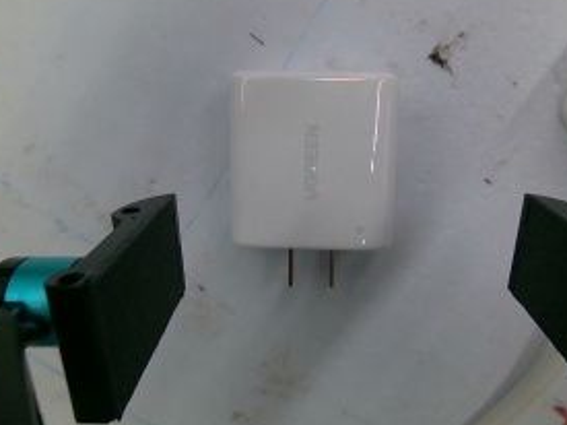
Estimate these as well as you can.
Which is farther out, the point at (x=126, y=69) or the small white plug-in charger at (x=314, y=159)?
the point at (x=126, y=69)
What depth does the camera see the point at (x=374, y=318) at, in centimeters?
approx. 15.7 centimeters
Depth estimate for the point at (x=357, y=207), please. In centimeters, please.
approx. 12.4 centimeters
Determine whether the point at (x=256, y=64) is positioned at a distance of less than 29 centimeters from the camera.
yes
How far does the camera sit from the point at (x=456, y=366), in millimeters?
approx. 157 millimeters
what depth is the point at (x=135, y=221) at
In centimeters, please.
approx. 9.5 centimeters
